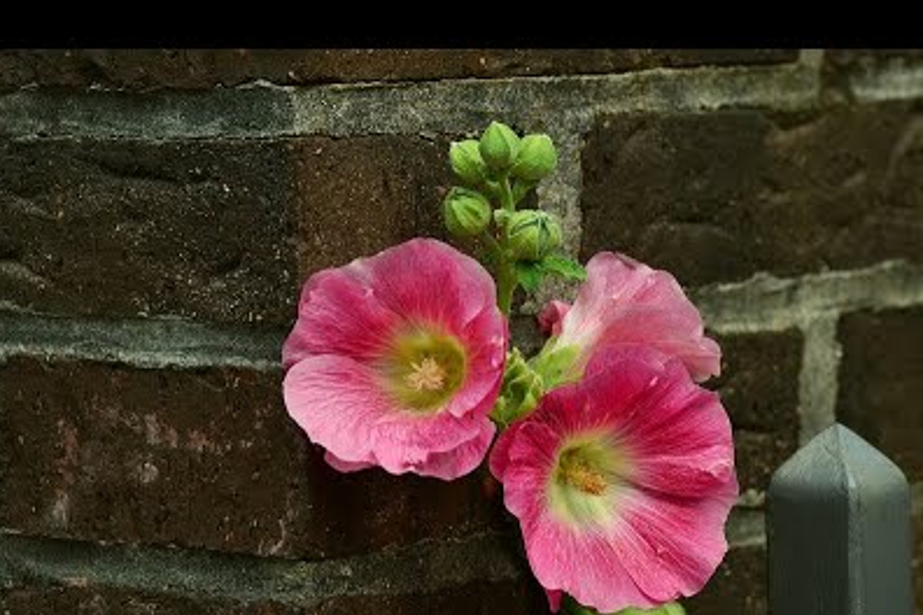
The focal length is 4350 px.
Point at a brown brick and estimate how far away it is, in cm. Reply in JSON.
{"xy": [334, 64], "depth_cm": 111.2}
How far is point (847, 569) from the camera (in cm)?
111.5
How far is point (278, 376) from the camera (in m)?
1.109
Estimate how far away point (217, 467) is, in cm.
111.7
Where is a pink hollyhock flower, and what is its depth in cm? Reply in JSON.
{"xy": [621, 483], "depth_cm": 113.2}
